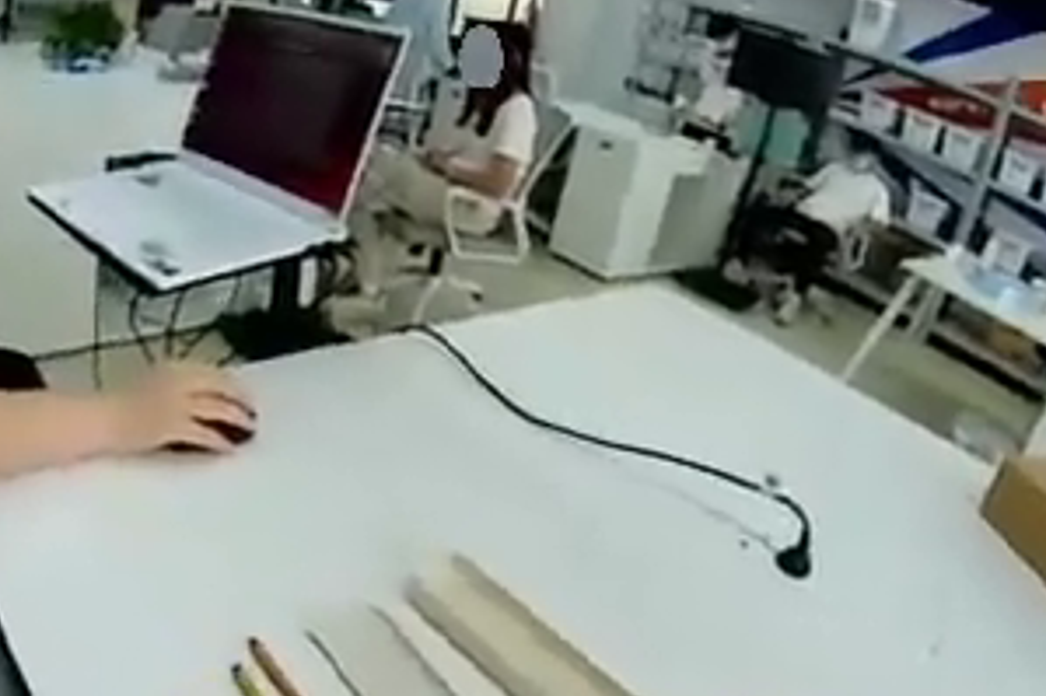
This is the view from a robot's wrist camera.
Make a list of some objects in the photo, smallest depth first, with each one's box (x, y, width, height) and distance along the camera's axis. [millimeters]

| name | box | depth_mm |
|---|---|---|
| laptop | [31, 3, 375, 291] | 853 |
| green potted plant | [45, 0, 81, 70] | 2531 |
| white office chair | [409, 101, 165, 221] | 2801 |
| white cabinet | [549, 105, 193, 175] | 3816 |

